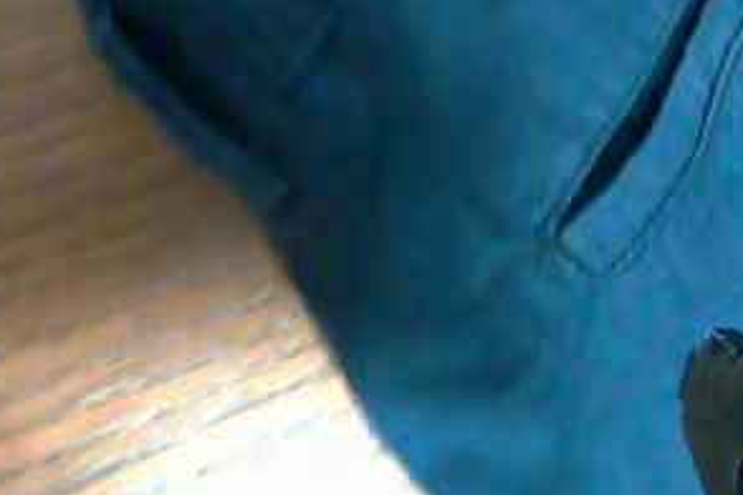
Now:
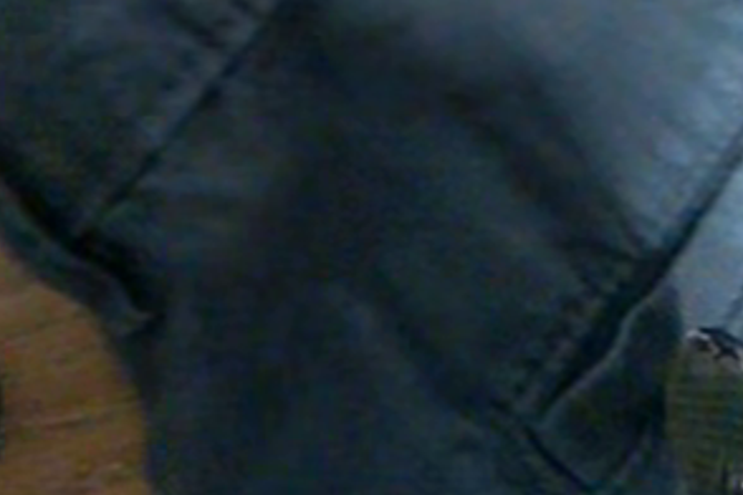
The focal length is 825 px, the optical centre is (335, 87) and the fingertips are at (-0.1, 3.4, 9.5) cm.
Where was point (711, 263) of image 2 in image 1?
[673, 126]
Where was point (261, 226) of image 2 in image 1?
[357, 129]
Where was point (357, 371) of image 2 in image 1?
[440, 220]
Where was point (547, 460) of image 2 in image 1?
[569, 262]
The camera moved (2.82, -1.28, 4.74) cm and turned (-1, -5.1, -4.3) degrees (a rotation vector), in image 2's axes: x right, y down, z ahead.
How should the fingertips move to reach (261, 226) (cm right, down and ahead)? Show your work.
Same point in image 1: (357, 129)
Lens distortion: small
Corrected for the turn = (357, 129) rotated by (1, 5.1, 4.3) degrees = (428, 119)
Shift in x = 428 - 261 = 167 px
Pixels from centre = 428 - 335 = 93 px
Depth = (focal length · move right - pixels from centre · move ahead) / shift = (825 · 2.82 - 93 · 4.74) / 167 = (2326.5 - 440.82) / 167 = 1885.68 / 167 = 11.3 cm
Right of the camera = (x - centre x) · depth / focal length = (261 - 335) · 11.3 / 825 = -1.0 cm
Down from the camera = (y - centre y) · depth / focal length = (226 - 87) · 11.3 / 825 = 1.9 cm
Offset = (right, down, depth) - fingertips = (-1.0, 1.9, 11.3) - (-0.1, 3.4, 9.5) = (-0.9, -1.5, 1.8) cm
Between the fingers? no
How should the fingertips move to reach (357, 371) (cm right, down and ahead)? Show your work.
Same point in image 1: (440, 220)
Lens distortion: small
Corrected for the turn = (440, 220) rotated by (1, 5.1, 4.3) degrees = (505, 217)
Shift in y = 217 - 371 = -154 px
Pixels from centre = 217 - 87 = 130 px
Depth = (focal length · move down - pixels from centre · move ahead) / shift = (825 · (-1.28) - 130 · 4.74) / (-154) = (-1056 - 616.2) / (-154) = -1672.2 / (-154) = 10.9 cm
Right of the camera = (x - centre x) · depth / focal length = (357 - 335) · 10.9 / 825 = 0.3 cm
Down from the camera = (y - centre y) · depth / focal length = (371 - 87) · 10.9 / 825 = 3.8 cm
Offset = (right, down, depth) - fingertips = (0.3, 3.8, 10.9) - (-0.1, 3.4, 9.5) = (0.4, 0.4, 1.4) cm
Between the fingers? maybe
